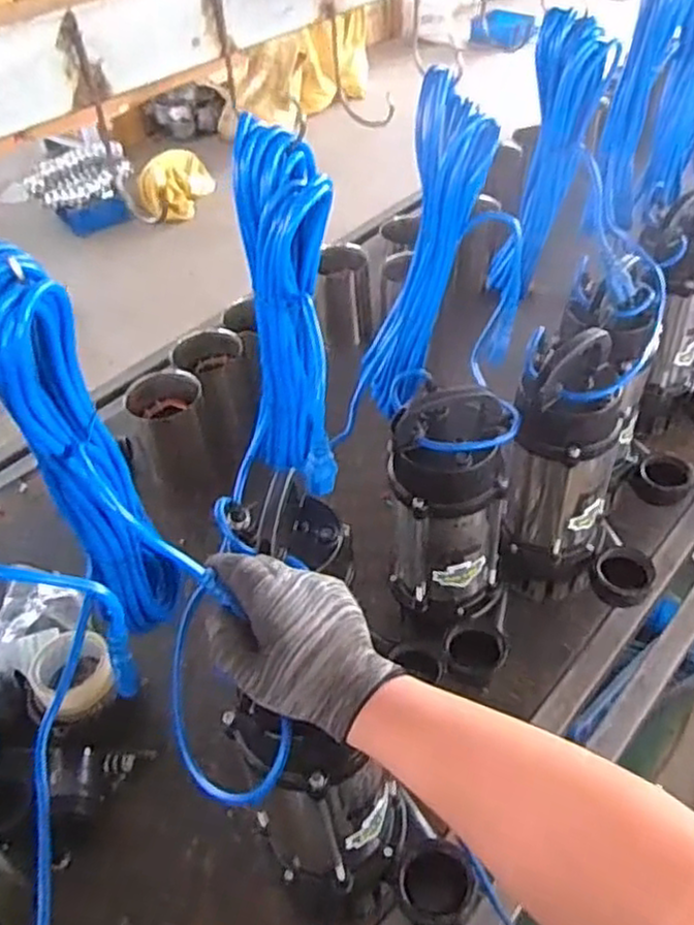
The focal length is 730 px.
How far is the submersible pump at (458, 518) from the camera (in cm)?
85.2
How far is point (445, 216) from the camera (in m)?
0.731
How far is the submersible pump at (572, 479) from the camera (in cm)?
89.4
